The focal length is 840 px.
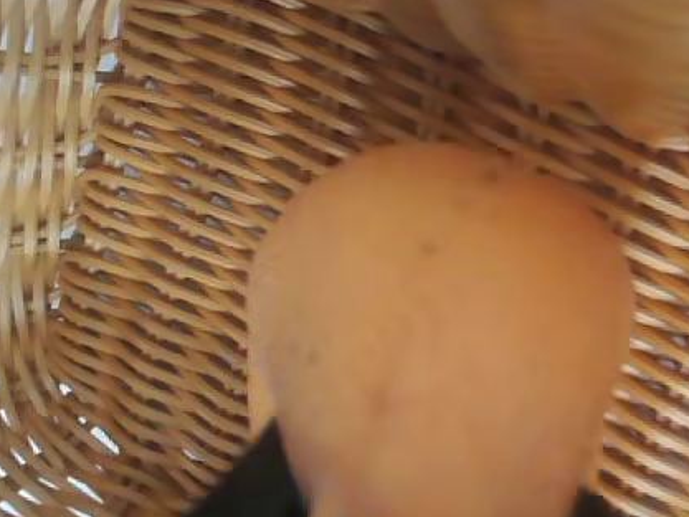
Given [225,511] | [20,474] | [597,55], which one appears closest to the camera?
[225,511]

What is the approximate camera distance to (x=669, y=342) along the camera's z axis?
158mm

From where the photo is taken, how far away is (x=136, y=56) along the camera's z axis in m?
0.188

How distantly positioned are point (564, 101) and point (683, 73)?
45mm

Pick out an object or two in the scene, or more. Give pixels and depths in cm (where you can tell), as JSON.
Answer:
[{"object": "basket floor", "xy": [113, 260], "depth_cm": 20.3}, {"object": "orange", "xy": [441, 341]}]

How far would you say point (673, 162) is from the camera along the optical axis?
152mm

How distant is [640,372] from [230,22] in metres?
0.109

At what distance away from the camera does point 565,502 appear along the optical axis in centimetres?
8.8

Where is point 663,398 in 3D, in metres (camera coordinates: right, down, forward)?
(0.061, 0.027, 0.161)

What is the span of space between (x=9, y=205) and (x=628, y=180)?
13.4cm

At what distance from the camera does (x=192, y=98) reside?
0.607ft

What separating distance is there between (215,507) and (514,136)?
9.9 centimetres

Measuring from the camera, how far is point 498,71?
0.153 m

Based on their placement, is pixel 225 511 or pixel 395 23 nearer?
pixel 225 511

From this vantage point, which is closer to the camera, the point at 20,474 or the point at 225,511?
the point at 225,511

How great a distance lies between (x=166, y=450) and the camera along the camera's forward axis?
208 millimetres

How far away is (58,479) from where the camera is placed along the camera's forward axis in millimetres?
211

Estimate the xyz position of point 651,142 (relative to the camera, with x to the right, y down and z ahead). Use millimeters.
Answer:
(55, -21, 150)
